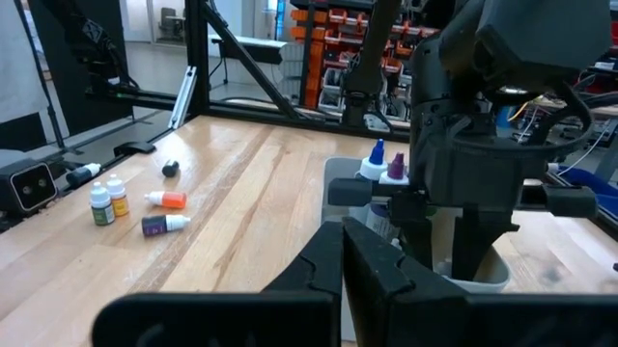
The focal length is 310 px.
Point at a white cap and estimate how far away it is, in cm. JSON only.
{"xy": [99, 194], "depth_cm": 32.7}
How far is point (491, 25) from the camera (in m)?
0.157
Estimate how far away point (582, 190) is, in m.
0.216
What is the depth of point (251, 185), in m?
0.455
